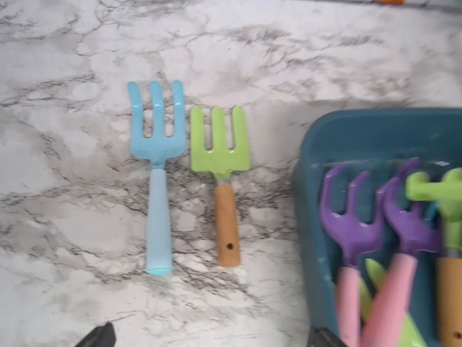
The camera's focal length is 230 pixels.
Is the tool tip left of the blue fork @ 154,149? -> No.
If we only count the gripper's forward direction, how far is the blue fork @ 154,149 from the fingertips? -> 201 millimeters.
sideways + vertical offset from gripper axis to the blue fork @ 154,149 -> 63 millimeters to the left, 20 millimeters up.
